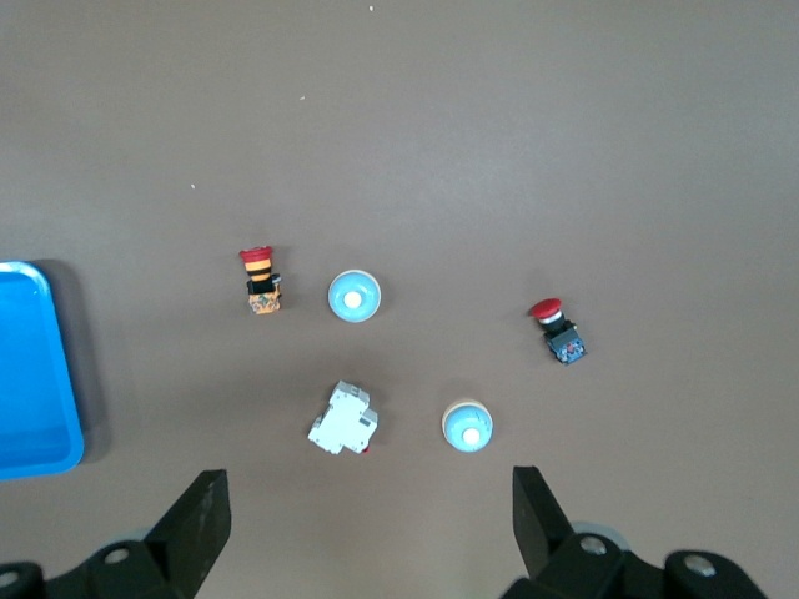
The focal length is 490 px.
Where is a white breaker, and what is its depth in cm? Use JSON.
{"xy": [343, 421], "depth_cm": 58.7}
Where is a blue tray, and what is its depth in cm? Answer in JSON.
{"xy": [50, 438], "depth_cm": 61.1}
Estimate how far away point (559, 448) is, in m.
0.637
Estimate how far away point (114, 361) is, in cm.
60.2
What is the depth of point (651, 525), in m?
0.658
